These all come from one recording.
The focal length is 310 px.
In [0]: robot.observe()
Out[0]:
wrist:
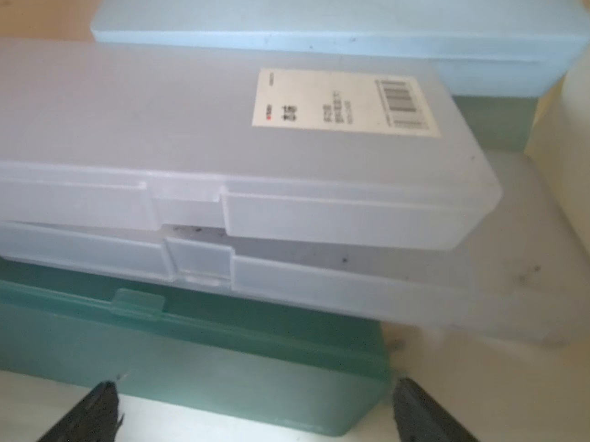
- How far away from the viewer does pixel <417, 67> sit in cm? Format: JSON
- {"result_cm": 11.4}
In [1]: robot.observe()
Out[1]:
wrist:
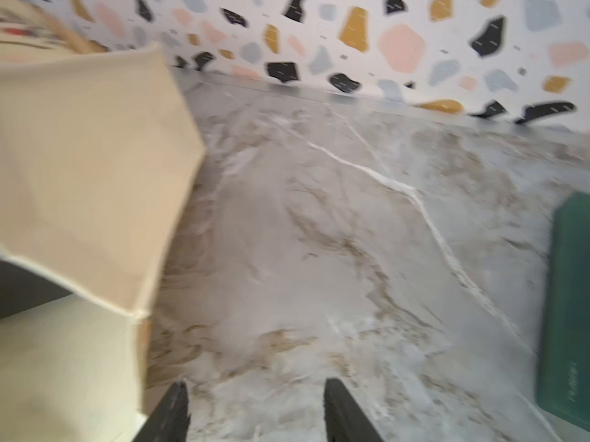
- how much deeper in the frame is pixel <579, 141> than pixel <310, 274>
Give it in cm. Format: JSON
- {"result_cm": 7.0}
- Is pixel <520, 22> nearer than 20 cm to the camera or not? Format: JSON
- {"result": false}
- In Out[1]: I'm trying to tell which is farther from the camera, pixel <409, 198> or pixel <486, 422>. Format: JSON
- {"result": "pixel <409, 198>"}
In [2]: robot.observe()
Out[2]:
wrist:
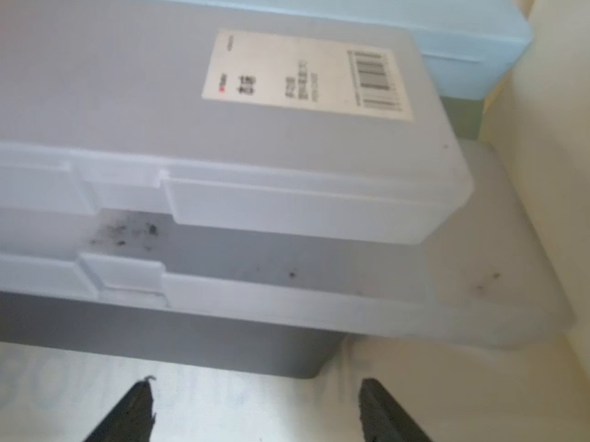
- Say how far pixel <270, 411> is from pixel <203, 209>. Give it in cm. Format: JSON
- {"result_cm": 13.4}
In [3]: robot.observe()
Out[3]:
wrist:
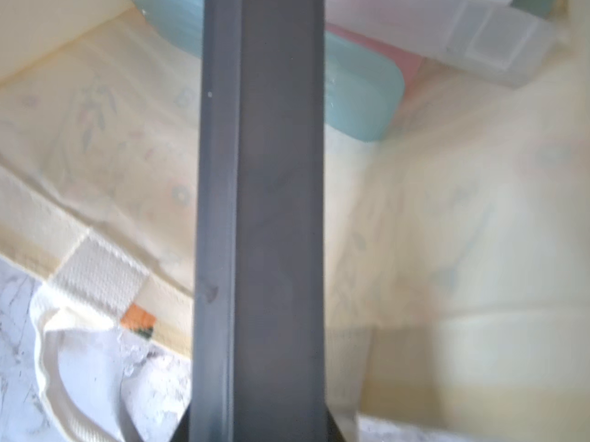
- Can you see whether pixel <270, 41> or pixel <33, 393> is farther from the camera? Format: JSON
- {"result": "pixel <33, 393>"}
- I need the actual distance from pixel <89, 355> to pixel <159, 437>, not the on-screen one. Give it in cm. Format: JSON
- {"result_cm": 8.4}
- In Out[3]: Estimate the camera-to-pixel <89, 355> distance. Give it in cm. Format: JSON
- {"result_cm": 23.4}
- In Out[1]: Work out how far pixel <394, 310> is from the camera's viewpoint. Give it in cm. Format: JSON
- {"result_cm": 31.4}
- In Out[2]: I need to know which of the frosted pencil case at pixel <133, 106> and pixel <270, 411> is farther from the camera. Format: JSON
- {"result": "pixel <270, 411>"}
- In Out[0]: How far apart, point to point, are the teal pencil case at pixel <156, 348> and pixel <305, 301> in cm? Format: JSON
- {"result_cm": 6.3}
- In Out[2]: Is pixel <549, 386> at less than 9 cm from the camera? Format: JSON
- {"result": false}
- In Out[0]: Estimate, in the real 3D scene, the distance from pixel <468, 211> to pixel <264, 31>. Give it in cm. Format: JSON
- {"result_cm": 9.0}
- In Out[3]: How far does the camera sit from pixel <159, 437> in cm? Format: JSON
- {"result_cm": 21.7}
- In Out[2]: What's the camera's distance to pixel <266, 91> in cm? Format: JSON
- {"result_cm": 8.8}
